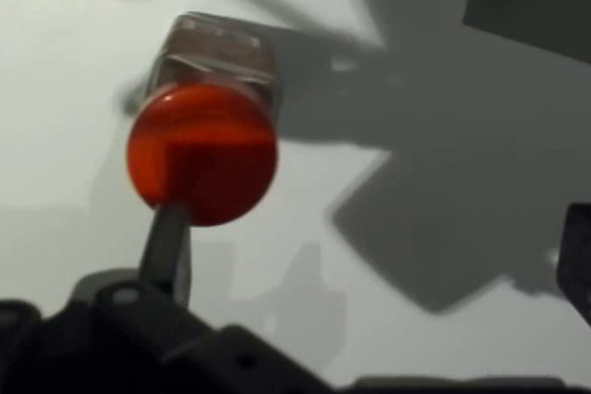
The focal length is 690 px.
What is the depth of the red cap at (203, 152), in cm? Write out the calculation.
Physical size ~ 4.2 cm
Edges: (135, 123), (271, 181)
Size in the image = sqrt((271 - 135)**2 + (181 - 123)**2) = 148 px
Distance from the camera = focal length * physical size / size in the image = 690 * 4.2 / 148 = 19.6 cm
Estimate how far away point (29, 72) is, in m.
0.30
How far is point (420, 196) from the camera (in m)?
0.32
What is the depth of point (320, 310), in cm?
34.7
